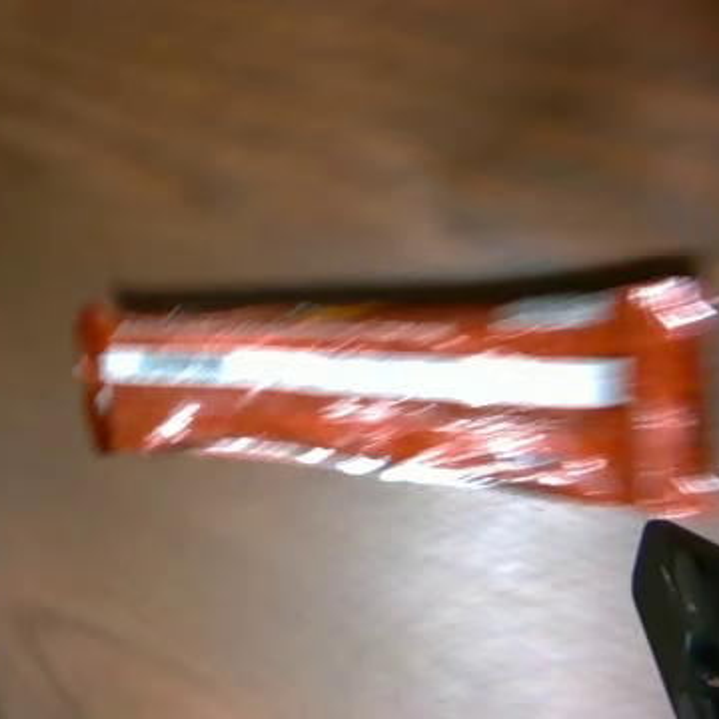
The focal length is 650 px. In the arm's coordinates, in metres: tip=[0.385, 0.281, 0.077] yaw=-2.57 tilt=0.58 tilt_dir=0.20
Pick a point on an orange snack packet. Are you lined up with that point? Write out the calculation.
Orange snack packet: at (532, 392)
Where the gripper would land: (452, 443)
Error right in the image ≈ 0.017 m
Error up in the image ≈ 0.016 m
Image right, in the arm's axes = (cos(yaw), sin(yaw)) = (cos(-2.57), sin(-2.57)) = (-0.841, -0.541)
Image up, in the arm's axes = (-sin(yaw), cos(yaw)) = (0.541, -0.841)
Move = error right × image right + error up × image up = 0.017 × (-0.841, -0.541) + 0.016 × (0.541, -0.841) = (-0.006, -0.023) m
New position = tip + move = (0.385, 0.281) + (-0.006, -0.023) = (0.379, 0.258) m
Length of the move = √((-0.006)² + (-0.023)²) = 0.024 m
Lined up (within 0.02 m)? 0.024 ≥ 0.02, so no
